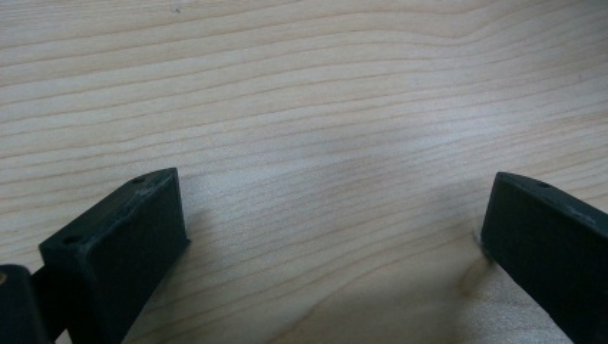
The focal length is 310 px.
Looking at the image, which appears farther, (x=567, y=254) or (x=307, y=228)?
(x=307, y=228)

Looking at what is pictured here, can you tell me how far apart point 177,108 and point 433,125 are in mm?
94

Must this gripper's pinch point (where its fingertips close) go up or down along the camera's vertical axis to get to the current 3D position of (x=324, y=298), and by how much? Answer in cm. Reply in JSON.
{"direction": "down", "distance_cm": 2.8}

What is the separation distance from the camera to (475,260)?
90mm

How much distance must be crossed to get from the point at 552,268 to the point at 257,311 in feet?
0.248

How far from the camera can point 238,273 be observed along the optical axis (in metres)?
0.092

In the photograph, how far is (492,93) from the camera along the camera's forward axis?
0.118 meters

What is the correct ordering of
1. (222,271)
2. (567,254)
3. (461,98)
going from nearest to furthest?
(567,254) < (222,271) < (461,98)

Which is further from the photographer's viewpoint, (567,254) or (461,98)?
(461,98)

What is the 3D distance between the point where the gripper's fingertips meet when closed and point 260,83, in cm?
5.0

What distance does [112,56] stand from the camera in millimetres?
125

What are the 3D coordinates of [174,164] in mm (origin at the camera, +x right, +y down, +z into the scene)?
(-44, -3, 106)

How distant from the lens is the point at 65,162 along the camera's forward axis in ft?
0.349

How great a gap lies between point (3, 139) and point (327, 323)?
0.423 ft

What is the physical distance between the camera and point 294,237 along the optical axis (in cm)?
9.6

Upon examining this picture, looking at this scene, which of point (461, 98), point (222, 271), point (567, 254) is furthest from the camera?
point (461, 98)

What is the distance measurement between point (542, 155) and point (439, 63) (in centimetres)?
5.0

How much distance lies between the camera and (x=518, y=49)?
128 millimetres

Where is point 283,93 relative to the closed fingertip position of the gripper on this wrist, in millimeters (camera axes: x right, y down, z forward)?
(-18, -37, 4)

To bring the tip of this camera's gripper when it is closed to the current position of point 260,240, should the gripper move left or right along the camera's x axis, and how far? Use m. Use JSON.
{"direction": "left", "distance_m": 0.023}

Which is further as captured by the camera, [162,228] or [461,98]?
[461,98]

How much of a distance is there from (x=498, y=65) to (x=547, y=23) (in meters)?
0.036

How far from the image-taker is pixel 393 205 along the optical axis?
10.0cm

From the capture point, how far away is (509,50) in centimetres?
12.8

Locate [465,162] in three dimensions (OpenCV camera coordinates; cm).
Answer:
(5.5, -0.3, 10.6)

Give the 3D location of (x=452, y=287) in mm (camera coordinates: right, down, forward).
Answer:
(42, 32, 87)

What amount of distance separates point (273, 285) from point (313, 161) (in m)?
0.042
